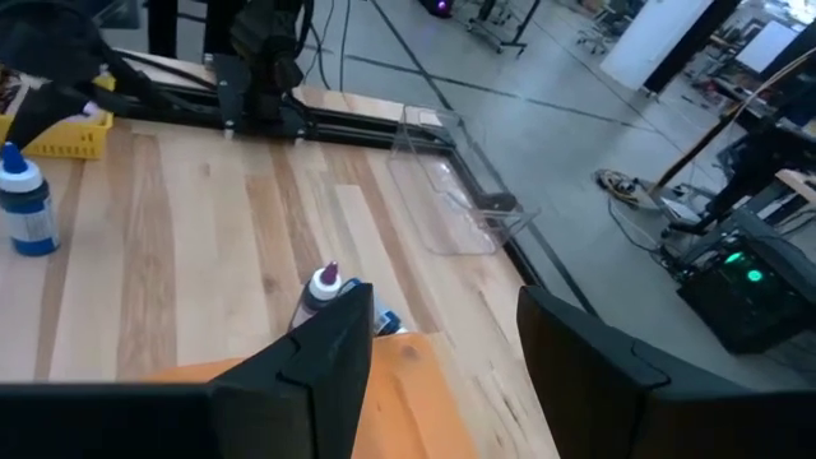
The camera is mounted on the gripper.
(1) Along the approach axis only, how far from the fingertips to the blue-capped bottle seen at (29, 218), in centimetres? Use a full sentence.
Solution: For the fingertips to be even with the blue-capped bottle seen at (29, 218), the arm must advance 24.2 centimeters.
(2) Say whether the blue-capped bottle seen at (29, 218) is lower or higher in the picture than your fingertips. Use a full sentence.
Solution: The blue-capped bottle seen at (29, 218) is higher in the picture.
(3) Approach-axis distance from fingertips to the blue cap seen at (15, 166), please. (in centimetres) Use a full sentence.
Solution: Moving straight along its axis, the tool tip reaches the level of the blue cap seen at (15, 166) after 23.4 centimeters.
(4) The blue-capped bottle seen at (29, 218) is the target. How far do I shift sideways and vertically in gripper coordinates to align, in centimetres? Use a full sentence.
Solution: In the end effector's frame, pointing the fingers straight at the blue-capped bottle seen at (29, 218) calls for a shift of 34.1 centimeters left and 5.9 centimeters down.
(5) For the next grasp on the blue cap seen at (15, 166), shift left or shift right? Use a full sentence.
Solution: Relative to my fingers, the blue cap seen at (15, 166) is on my left.
